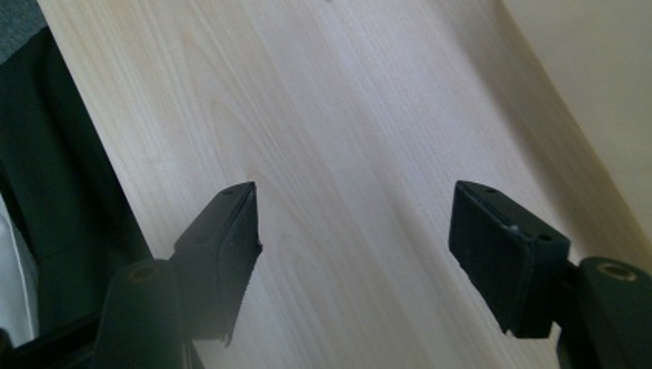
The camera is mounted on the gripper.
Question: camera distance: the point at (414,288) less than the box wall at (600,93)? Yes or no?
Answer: No.

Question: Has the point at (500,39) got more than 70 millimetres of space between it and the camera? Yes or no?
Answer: Yes.

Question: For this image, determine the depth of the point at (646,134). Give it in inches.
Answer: 4.4 inches.

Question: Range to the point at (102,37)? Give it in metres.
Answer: 0.194 metres.

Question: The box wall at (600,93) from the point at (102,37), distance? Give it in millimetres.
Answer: 249 millimetres.

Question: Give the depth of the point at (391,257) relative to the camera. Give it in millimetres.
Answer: 165 millimetres.

